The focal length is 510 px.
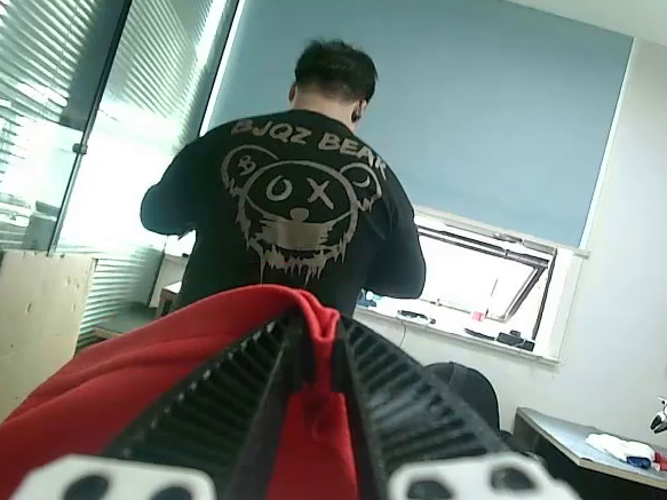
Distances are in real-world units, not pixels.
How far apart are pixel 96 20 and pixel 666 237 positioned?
249.9 centimetres

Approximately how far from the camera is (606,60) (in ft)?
7.772

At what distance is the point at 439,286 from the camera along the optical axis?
2.406m

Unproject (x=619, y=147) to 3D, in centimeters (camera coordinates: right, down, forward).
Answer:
(134.7, -48.5, 240.1)

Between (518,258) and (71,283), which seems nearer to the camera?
(71,283)

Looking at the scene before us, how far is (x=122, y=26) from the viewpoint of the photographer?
1447mm

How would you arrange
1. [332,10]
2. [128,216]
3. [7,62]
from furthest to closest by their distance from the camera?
1. [332,10]
2. [128,216]
3. [7,62]

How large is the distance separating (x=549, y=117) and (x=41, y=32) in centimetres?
203.9

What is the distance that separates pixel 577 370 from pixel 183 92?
2118 millimetres

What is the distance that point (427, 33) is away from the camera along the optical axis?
233.3 centimetres

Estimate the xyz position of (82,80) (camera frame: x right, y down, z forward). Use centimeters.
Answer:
(-64.4, -43.6, 134.9)

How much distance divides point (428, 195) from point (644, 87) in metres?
1.159

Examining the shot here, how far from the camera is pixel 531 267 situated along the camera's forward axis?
2412 mm

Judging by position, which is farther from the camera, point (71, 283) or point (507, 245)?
point (507, 245)

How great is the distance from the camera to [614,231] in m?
2.410

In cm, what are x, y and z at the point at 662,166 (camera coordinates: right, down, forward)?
(156.2, -39.6, 241.1)

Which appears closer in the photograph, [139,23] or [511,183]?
[139,23]

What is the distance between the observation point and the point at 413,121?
91.84 inches

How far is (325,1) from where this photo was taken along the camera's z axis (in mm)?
2315

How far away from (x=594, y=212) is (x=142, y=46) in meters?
2.032

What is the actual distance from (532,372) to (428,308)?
57.6 centimetres

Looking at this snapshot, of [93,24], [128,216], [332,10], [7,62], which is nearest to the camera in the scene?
[7,62]

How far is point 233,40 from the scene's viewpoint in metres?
2.299
